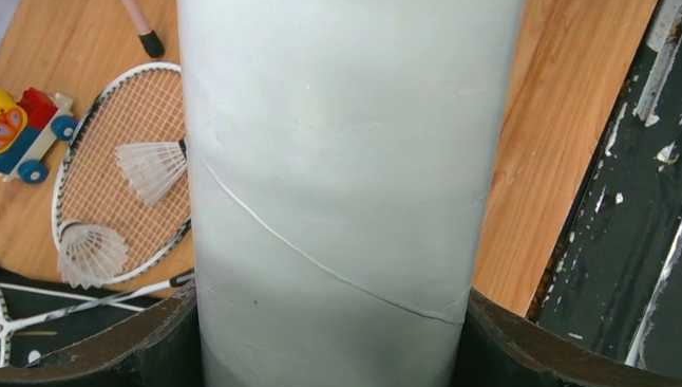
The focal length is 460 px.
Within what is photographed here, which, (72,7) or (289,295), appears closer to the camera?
(289,295)

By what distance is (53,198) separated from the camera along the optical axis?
1.648 ft

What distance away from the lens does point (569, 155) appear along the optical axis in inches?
13.77

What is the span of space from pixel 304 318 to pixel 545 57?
363mm

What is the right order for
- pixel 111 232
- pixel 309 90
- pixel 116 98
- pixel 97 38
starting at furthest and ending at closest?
pixel 97 38, pixel 116 98, pixel 111 232, pixel 309 90

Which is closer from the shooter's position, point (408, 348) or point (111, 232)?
point (408, 348)

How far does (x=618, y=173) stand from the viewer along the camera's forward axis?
0.337 meters

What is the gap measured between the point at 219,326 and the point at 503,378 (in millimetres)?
55

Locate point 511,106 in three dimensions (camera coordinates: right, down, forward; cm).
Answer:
(13.7, -7.0, 37.3)

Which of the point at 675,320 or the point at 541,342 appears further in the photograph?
the point at 675,320

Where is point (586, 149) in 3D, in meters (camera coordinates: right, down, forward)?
(0.185, -0.033, 0.347)

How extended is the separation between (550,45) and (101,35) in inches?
19.08

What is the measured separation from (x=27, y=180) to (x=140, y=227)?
16.4 centimetres

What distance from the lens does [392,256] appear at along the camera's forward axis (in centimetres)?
7.6

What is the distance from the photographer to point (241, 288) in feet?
0.271

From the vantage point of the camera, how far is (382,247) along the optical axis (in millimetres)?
75

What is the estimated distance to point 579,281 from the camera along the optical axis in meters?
0.328

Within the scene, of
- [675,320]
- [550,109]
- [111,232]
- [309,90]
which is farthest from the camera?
[111,232]

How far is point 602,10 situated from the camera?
36.7 centimetres

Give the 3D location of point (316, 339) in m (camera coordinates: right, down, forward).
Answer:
(-0.005, 0.026, 0.081)

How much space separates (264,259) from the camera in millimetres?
78
